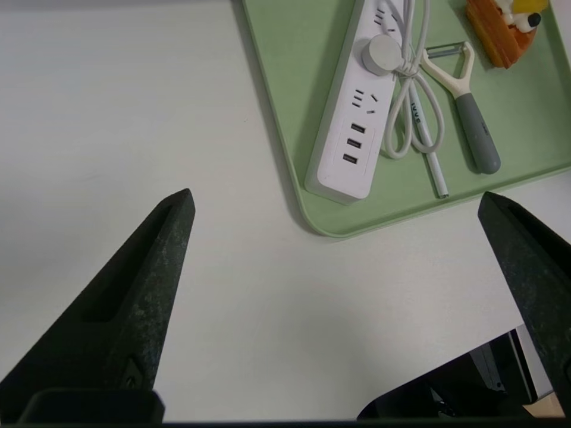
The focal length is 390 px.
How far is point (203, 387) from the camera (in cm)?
28.2
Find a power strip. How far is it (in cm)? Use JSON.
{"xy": [353, 123], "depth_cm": 31.7}
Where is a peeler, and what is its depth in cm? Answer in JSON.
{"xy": [458, 85], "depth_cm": 39.0}
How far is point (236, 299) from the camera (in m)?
0.299
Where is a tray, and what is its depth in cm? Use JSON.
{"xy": [527, 96], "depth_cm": 43.7}
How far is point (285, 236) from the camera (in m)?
0.319
